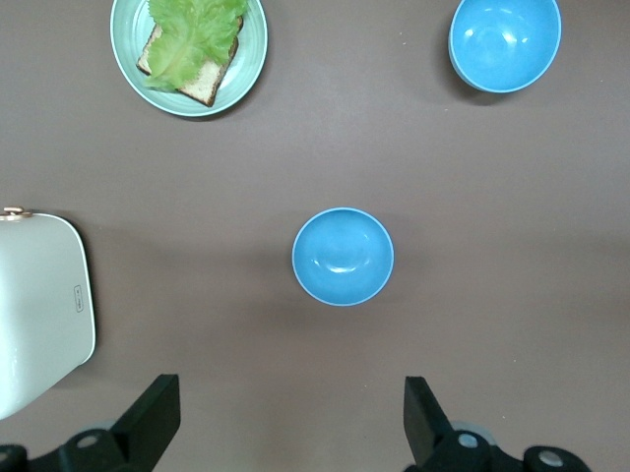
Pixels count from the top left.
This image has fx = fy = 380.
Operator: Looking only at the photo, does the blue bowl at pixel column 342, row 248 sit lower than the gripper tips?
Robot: no
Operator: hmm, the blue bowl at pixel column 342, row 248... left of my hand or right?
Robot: right
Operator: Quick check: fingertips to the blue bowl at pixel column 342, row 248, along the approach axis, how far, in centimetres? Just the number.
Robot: 39
